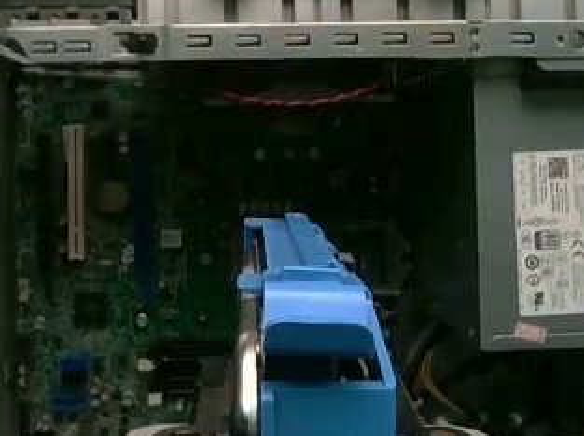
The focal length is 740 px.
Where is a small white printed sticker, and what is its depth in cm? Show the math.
Pixel: (558, 185)
Edges: (556, 152), (562, 314)
Apparent size = √((562 - 556)² + (314 - 152)²) = 162 px
True size ≈ 7.7 cm
Depth = focal length · true size / apparent size = 740 · 7.7 / 162 = 35.2 cm
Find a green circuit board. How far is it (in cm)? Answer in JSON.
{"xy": [144, 168], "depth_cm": 47.6}
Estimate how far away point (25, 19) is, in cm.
37.2
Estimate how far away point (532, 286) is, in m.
0.346
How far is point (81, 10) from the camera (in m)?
0.371
